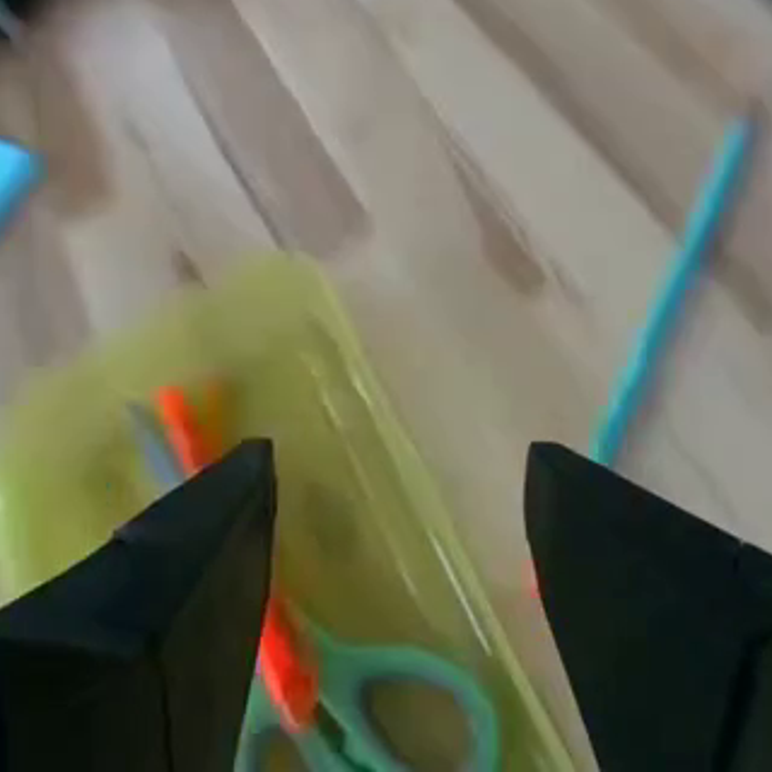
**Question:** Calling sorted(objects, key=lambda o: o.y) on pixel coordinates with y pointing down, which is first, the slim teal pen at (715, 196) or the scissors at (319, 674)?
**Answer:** the slim teal pen

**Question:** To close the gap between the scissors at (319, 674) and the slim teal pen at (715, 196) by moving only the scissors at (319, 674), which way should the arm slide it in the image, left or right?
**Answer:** right

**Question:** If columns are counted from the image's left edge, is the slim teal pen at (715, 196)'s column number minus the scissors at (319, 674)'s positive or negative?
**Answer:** positive

